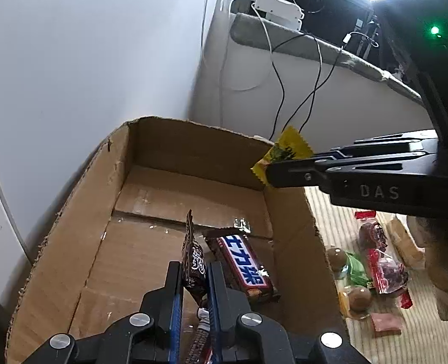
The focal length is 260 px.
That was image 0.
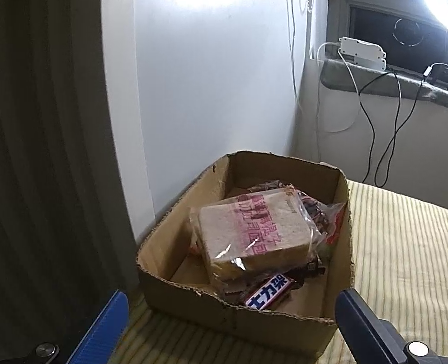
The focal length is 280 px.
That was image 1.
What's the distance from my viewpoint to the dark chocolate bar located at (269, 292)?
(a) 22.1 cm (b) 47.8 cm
(a) 22.1 cm
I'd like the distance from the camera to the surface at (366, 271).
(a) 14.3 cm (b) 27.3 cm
(b) 27.3 cm
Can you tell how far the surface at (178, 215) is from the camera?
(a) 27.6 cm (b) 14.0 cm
(a) 27.6 cm
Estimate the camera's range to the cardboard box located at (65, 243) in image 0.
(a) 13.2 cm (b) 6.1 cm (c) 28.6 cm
(a) 13.2 cm
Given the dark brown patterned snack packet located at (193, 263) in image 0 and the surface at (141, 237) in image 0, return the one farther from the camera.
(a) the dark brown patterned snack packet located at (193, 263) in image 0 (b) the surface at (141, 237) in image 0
(b) the surface at (141, 237) in image 0
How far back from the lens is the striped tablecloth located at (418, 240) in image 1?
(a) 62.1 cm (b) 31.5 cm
(b) 31.5 cm
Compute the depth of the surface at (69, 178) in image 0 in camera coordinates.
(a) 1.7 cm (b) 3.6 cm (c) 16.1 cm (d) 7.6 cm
(c) 16.1 cm
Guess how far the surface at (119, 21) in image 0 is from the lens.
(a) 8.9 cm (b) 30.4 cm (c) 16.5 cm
(c) 16.5 cm
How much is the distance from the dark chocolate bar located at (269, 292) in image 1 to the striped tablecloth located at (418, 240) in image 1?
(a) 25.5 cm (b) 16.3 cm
(a) 25.5 cm
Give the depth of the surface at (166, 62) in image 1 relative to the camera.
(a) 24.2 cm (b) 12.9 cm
(a) 24.2 cm
